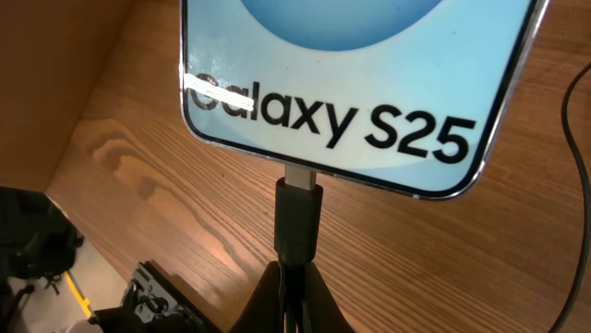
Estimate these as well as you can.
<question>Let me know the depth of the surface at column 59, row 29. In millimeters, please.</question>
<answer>609 mm</answer>
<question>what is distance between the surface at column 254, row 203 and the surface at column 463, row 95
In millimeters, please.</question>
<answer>416 mm</answer>
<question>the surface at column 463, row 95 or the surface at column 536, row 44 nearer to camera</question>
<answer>The surface at column 463, row 95</answer>
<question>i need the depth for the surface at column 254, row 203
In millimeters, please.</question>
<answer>454 mm</answer>
